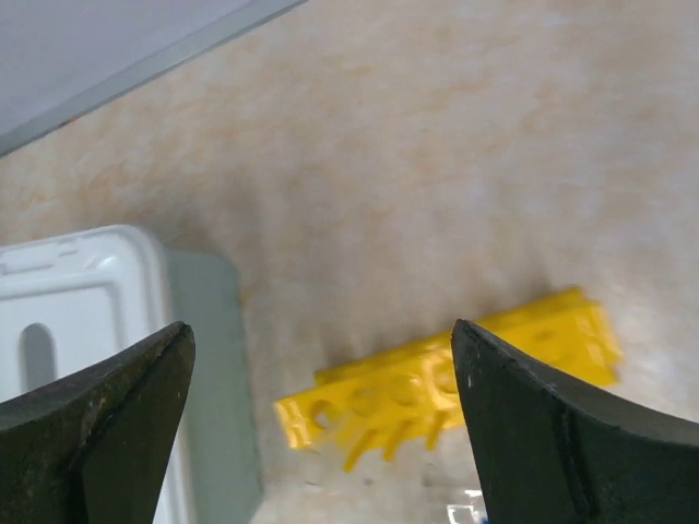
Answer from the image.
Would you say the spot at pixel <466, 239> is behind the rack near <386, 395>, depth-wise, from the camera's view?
Yes

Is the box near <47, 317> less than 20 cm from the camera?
No

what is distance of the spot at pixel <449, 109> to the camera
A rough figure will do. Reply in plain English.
The spot at pixel <449, 109> sits 39 cm from the camera.

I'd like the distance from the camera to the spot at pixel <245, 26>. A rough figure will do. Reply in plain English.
The distance from the camera to the spot at pixel <245, 26> is 45 cm.

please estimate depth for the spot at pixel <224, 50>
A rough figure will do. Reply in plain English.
The camera sees the spot at pixel <224, 50> at a depth of 46 cm.

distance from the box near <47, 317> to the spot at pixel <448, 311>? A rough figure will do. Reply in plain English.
Measured point to point, the box near <47, 317> and the spot at pixel <448, 311> are 31 cm apart.

